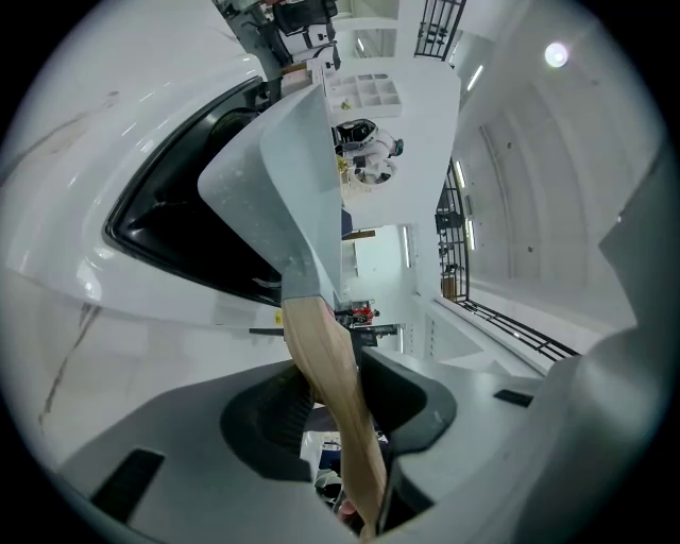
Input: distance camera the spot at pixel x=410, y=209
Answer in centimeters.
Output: 225.3 centimeters
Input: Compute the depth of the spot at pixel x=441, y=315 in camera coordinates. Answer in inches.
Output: 115.6 inches
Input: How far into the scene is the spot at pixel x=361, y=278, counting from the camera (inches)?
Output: 192.6 inches
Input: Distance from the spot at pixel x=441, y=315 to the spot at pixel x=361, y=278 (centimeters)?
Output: 251.0 centimeters
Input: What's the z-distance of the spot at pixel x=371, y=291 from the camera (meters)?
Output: 4.947 meters
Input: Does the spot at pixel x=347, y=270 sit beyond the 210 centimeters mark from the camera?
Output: yes
